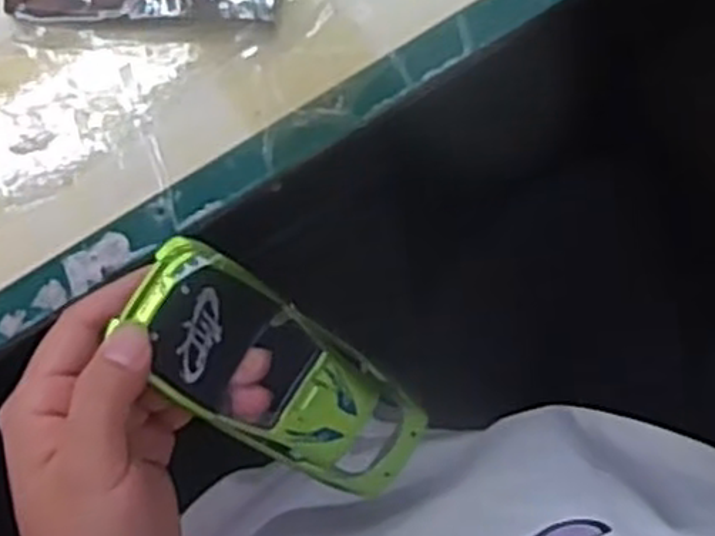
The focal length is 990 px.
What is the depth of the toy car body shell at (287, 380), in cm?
35.8
